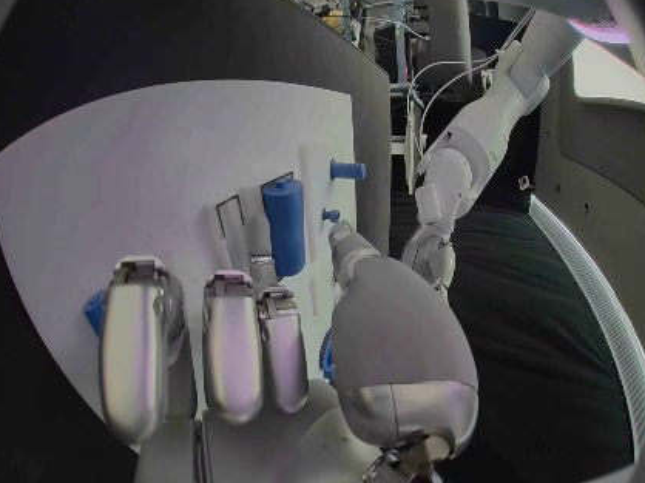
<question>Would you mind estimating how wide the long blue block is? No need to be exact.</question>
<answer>~1 inch</answer>
